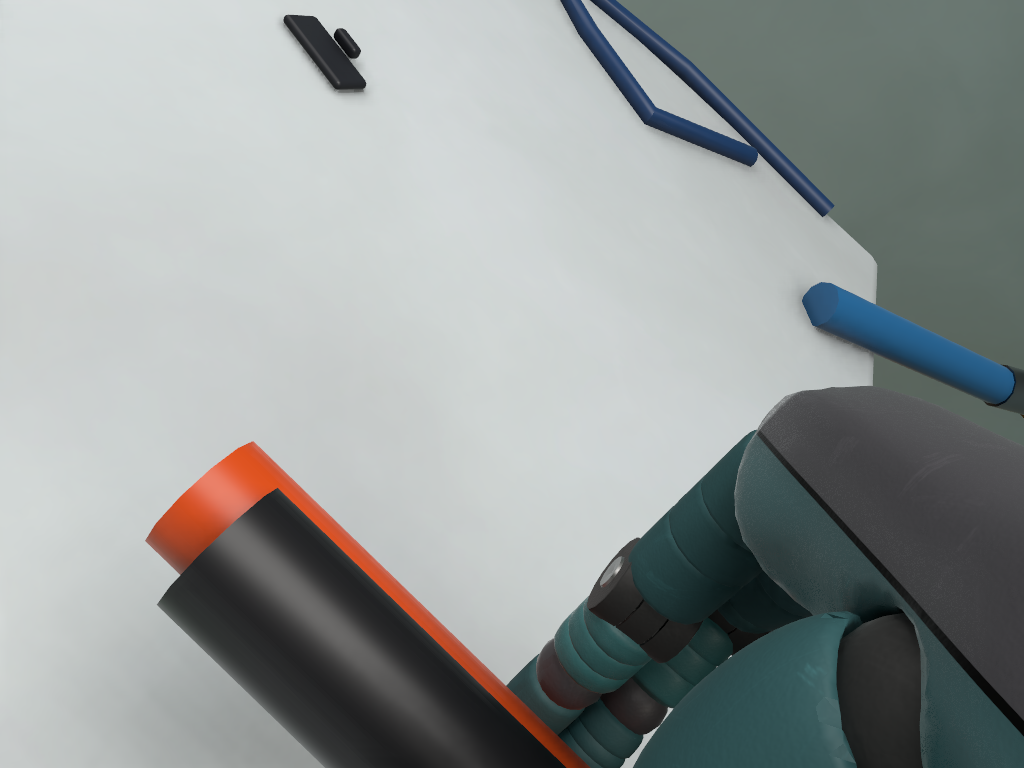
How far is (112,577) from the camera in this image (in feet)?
0.72

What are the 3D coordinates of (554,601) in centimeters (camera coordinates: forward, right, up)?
(30.1, 1.5, -7.5)

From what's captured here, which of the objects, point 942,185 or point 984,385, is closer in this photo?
point 984,385

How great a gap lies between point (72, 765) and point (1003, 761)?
196mm

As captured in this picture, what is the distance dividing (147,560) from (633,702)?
5.29 inches

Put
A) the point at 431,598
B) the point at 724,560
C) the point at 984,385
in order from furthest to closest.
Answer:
the point at 984,385 → the point at 431,598 → the point at 724,560

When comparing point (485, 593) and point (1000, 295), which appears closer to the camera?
point (485, 593)

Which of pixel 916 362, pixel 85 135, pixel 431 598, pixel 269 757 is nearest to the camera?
pixel 269 757

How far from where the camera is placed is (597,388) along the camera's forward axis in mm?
387

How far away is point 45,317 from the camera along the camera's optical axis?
0.25 m

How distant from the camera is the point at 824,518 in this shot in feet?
0.32

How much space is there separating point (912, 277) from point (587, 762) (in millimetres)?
1818

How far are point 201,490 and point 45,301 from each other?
14.1cm

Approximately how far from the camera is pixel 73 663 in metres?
0.20

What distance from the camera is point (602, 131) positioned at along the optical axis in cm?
54.6

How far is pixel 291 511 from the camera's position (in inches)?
5.99

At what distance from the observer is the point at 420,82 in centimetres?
45.1

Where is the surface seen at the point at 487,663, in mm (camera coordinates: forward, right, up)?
(271, -8, -87)

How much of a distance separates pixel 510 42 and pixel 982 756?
539 millimetres

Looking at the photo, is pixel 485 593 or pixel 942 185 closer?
pixel 485 593

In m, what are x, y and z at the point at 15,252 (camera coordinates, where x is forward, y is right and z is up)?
(0.258, -0.147, 0.039)

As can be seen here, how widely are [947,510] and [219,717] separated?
190mm

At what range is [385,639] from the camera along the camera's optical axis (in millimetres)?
147
